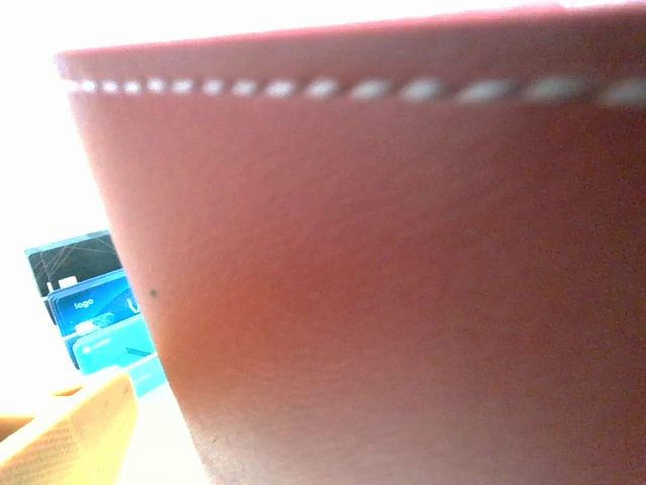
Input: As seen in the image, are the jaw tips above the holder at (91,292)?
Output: Nope.
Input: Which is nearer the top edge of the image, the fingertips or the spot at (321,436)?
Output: The fingertips.
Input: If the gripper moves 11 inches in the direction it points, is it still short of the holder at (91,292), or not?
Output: Nope.
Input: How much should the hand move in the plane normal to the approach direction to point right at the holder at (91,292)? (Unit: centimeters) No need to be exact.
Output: 17 centimeters to the left, 9 centimeters down.
